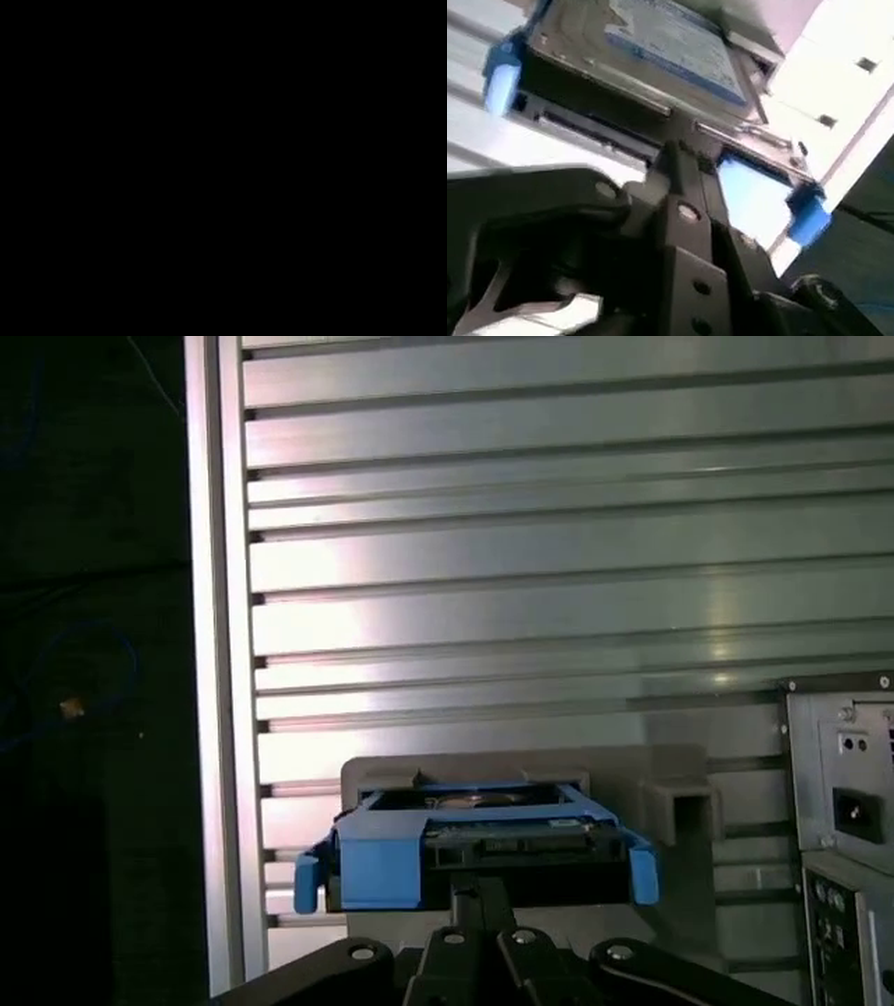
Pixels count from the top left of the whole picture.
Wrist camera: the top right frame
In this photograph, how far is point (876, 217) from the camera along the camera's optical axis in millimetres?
1377

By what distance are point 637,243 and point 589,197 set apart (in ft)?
0.044

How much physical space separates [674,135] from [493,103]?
0.184 ft

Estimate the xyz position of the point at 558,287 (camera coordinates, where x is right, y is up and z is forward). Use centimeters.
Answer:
(-2.3, -2.5, 11.1)

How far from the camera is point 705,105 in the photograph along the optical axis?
0.184 m

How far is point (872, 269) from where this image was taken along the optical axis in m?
1.471

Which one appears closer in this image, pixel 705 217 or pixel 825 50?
pixel 705 217

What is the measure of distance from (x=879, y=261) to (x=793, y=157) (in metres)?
1.388

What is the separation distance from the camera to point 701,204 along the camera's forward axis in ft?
0.432

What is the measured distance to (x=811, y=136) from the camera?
35.4 centimetres

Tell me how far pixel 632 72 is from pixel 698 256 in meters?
0.088

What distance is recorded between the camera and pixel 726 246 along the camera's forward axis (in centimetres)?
12.1

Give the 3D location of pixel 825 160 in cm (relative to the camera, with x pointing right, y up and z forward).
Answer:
(10.0, 0.4, 36.3)

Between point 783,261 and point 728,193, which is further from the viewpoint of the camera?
point 783,261

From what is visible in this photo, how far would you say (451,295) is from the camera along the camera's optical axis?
71 millimetres

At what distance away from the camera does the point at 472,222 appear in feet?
0.282

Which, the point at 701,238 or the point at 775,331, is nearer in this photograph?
the point at 775,331
